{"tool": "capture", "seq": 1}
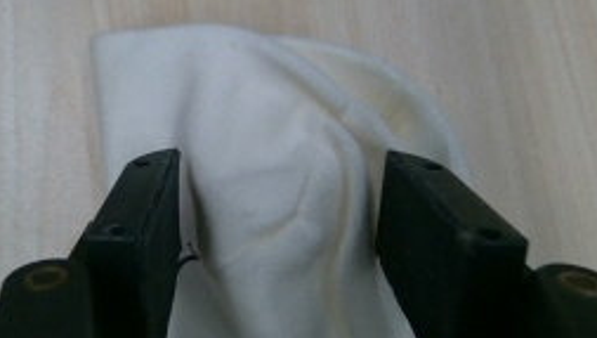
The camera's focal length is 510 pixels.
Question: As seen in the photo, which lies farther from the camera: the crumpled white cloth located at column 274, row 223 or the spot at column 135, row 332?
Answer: the crumpled white cloth located at column 274, row 223

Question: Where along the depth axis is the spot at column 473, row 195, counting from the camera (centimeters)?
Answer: about 8.3 cm

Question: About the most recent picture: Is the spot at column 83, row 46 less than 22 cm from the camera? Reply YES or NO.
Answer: YES

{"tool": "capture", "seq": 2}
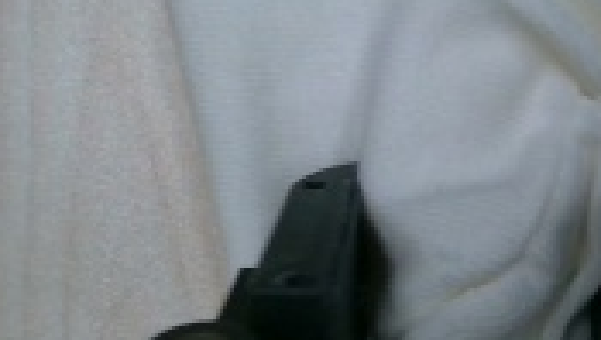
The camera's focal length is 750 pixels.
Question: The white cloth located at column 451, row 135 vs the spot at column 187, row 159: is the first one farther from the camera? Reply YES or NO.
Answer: NO

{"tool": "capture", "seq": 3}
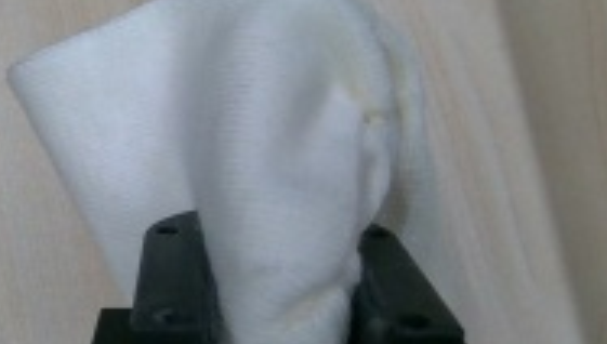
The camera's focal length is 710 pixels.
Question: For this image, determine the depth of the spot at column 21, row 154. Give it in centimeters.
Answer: about 16.7 cm

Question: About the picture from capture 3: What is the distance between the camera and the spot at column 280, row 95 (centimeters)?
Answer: about 8.9 cm

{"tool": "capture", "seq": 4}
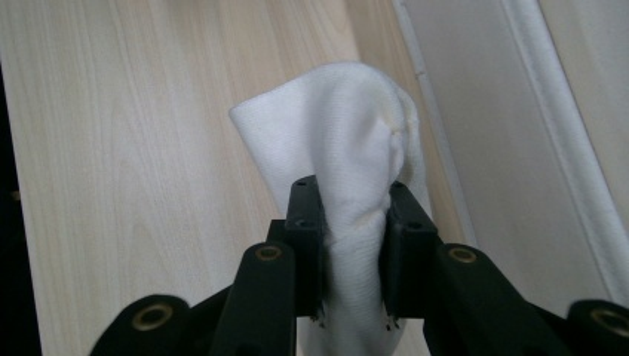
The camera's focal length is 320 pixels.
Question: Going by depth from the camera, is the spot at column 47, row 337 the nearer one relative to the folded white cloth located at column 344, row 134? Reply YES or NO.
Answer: NO

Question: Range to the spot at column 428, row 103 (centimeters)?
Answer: about 22.4 cm

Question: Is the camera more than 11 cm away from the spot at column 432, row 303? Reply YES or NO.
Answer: NO

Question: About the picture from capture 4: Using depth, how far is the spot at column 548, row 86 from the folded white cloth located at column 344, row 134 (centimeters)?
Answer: about 9.4 cm

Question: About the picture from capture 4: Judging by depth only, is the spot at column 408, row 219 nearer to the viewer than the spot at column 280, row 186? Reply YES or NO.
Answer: YES

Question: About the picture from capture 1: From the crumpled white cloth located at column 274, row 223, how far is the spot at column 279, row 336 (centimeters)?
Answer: about 2.1 cm

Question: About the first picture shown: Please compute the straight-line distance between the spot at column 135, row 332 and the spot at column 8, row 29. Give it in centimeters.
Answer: about 9.9 cm

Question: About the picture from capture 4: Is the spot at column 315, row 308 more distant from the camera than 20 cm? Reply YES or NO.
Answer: NO

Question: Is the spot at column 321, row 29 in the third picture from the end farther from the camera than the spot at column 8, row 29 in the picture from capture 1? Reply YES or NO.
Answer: NO

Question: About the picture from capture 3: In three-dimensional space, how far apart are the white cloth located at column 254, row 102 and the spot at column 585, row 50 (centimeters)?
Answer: about 13.8 cm

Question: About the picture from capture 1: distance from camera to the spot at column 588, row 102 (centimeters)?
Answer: about 15.2 cm

